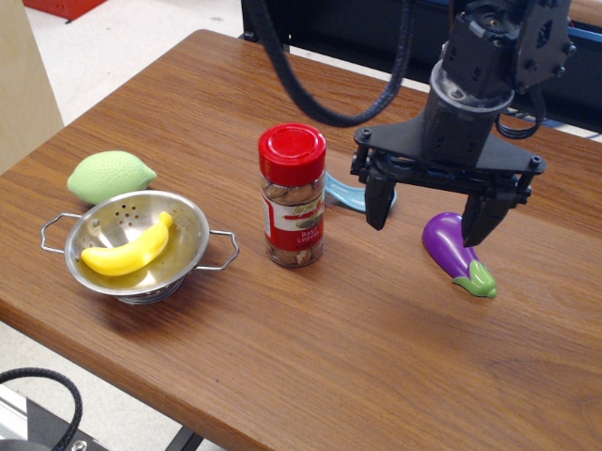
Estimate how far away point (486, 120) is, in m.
0.275
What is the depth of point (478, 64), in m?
0.250
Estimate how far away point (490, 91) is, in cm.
25.7
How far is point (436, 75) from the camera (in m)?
0.274
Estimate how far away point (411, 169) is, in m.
0.323
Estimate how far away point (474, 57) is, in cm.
25.0
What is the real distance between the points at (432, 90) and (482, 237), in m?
0.109
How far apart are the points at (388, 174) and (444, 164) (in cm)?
3.3
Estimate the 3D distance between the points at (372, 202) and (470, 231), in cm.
6.2
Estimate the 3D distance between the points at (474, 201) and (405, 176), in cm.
5.1
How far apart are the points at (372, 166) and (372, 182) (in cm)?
0.9
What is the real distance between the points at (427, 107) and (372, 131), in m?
0.035
